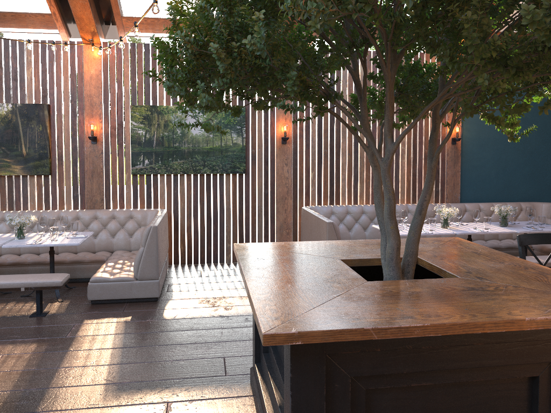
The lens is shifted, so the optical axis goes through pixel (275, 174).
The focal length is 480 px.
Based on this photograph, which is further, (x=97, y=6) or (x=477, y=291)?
(x=97, y=6)

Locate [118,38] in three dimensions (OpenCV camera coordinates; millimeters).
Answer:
(-2306, -1992, 6998)

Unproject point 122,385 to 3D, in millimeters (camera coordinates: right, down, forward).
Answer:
(-1094, 1513, 3414)

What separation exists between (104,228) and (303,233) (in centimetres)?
279

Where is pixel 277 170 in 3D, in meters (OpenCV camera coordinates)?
(0.04, -0.06, 7.20)

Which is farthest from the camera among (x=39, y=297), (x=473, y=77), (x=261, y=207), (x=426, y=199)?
(x=261, y=207)

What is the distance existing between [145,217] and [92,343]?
273cm

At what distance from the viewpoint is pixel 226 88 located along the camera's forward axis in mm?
2463

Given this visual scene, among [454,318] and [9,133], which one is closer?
[454,318]

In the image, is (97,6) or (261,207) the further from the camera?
(261,207)

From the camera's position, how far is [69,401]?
3187 millimetres

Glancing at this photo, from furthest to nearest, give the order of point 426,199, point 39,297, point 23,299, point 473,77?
point 23,299 > point 39,297 > point 426,199 > point 473,77

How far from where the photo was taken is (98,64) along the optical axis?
675 cm

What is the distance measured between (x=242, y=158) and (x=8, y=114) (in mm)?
3275

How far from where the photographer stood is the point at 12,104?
6542 mm

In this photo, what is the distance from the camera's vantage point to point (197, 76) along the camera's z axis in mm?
2600

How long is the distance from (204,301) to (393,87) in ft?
11.9

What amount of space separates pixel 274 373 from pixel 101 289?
299 cm

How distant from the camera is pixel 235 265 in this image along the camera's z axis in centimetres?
699

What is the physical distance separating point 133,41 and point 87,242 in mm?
33788

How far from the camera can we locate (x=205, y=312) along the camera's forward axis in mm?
4955

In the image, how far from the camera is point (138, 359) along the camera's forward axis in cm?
384

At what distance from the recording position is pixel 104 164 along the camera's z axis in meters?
6.83
